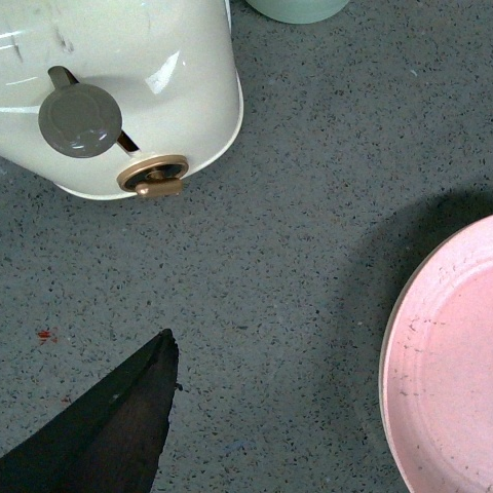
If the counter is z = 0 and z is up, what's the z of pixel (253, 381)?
Its height is 0.0 cm.
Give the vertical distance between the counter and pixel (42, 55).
Its height is 15.4 cm.
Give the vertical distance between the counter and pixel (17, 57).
It's 15.4 cm up.
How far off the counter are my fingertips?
I'd estimate 17.2 cm.
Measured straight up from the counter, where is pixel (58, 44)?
It's 15.5 cm up.
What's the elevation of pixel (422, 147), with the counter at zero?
It's 0.0 cm up.
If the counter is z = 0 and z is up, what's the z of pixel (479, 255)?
Its height is 1.7 cm.
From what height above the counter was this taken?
The camera is at 27.3 cm.
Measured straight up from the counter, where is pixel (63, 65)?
It's 15.0 cm up.
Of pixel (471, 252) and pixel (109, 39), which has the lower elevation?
It's pixel (471, 252).
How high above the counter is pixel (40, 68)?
It's 15.1 cm up.
